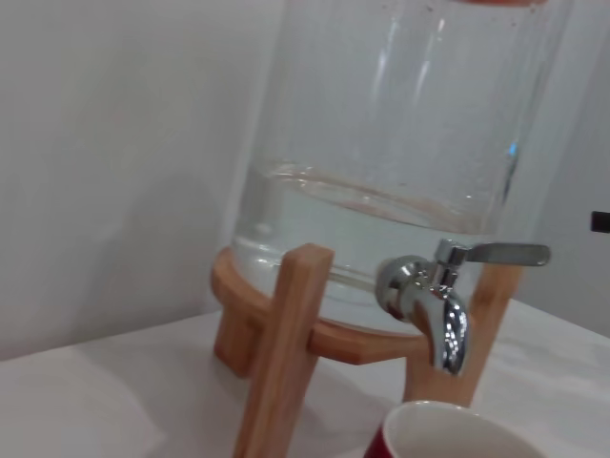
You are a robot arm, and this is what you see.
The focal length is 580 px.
Quick one: depth of pixel [318, 116]?
1) 31.3 centimeters 2) 11.1 centimeters 3) 18.7 centimeters
-> 1
What's the camera's distance to pixel [189, 108]?
1) 42.3 centimeters 2) 9.1 centimeters 3) 19.6 centimeters
-> 1
Guess how far pixel [500, 334] is from the lens.
1) 64.7 centimeters 2) 92.3 centimeters
-> 1
Depth to pixel [198, 409], please.
1) 37.3 centimeters 2) 5.2 centimeters 3) 19.4 centimeters 4) 10.1 centimeters
-> 1
